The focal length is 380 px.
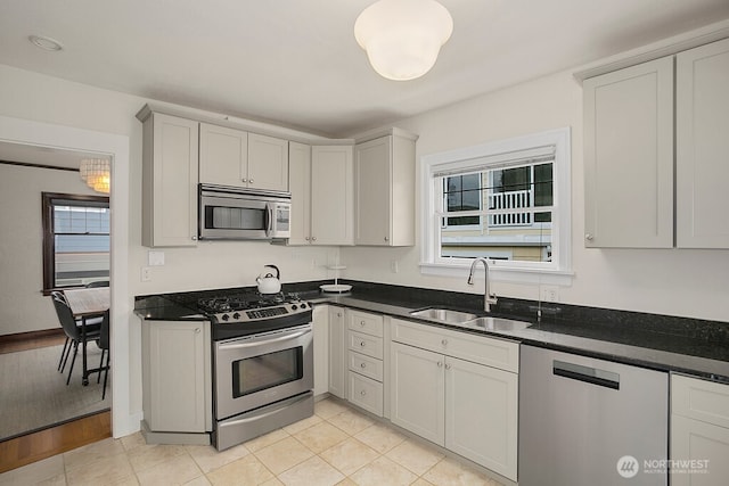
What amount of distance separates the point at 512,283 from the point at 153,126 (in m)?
2.79

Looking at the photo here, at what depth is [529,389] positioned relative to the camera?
6.65ft

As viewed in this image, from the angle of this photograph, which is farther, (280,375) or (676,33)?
(280,375)

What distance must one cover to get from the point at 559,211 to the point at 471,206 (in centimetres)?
76

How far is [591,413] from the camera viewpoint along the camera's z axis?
1814mm

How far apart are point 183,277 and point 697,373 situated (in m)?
3.24

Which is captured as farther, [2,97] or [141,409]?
[141,409]

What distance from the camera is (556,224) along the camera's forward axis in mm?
2576

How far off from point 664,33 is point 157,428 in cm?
394

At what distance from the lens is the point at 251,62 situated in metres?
2.38

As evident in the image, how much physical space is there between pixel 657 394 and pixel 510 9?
1.87m

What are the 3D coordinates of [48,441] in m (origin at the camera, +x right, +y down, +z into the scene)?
(-2.22, 1.39, 2.66)

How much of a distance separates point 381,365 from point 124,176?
7.75 feet

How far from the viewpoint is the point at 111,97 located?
9.04 feet

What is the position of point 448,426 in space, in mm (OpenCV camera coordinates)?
(534, 1169, 2418)

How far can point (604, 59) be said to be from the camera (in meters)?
2.32

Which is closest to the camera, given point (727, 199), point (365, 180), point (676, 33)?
point (727, 199)

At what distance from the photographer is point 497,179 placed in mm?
2955

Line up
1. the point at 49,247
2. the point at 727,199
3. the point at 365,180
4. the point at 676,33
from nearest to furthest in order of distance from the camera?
1. the point at 727,199
2. the point at 676,33
3. the point at 365,180
4. the point at 49,247

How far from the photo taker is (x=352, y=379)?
3.12 metres

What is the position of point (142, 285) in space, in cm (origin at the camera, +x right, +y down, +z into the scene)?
(-169, 32, 289)

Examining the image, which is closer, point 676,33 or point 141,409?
point 676,33

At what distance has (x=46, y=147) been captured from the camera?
2525 mm
